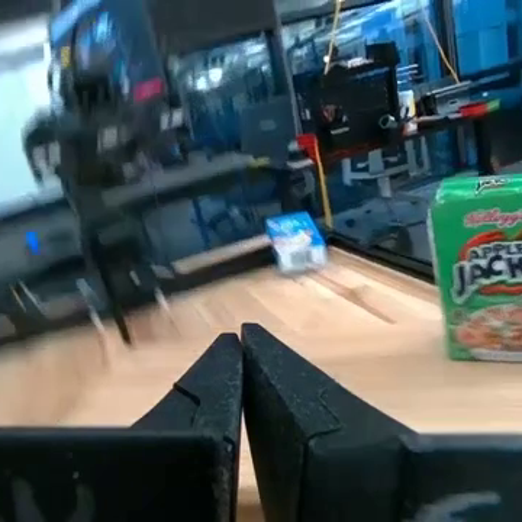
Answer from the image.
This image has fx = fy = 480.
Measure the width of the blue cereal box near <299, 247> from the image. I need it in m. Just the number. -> 0.073
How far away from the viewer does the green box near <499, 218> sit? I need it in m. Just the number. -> 0.304
